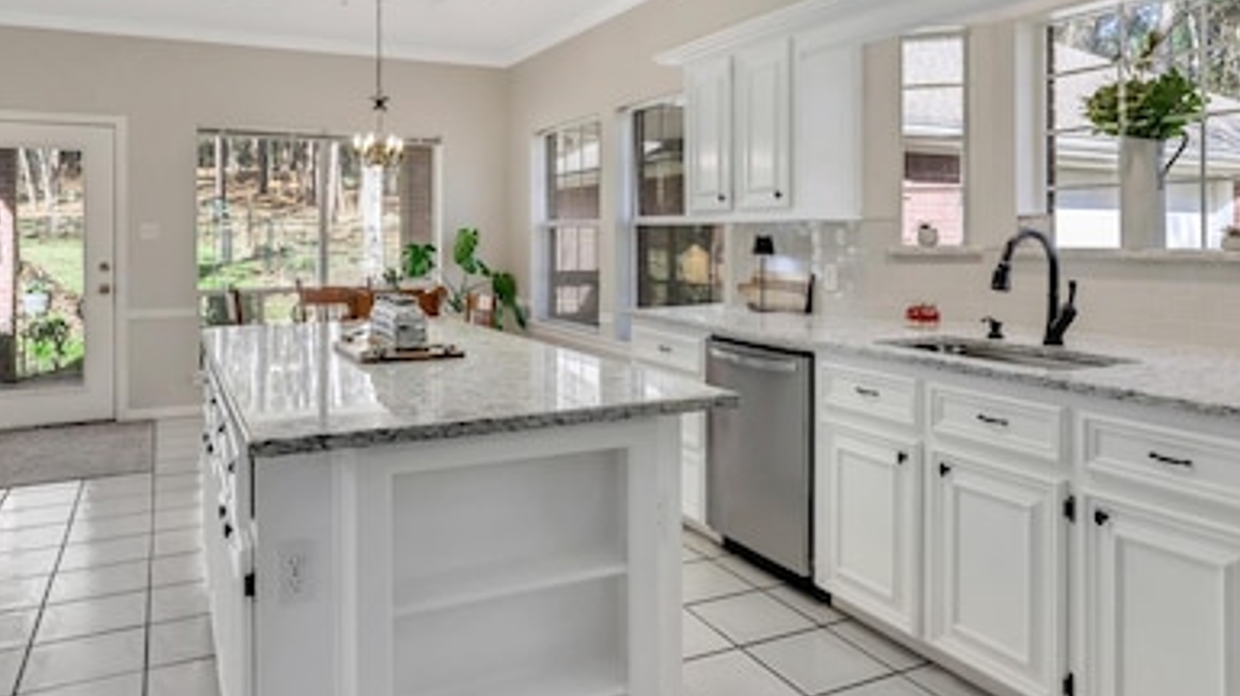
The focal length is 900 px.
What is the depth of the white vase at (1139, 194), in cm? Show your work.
Endpoints: (1140, 137), (1142, 252)
Real size ≈ 37.0 cm
Size in the image = sqrt((1142 - 1140)^2 + (252 - 137)^2) = 115 px
Distance = focal length * real size / size in the image = 900 * 37.0 / 115 = 289.6 cm
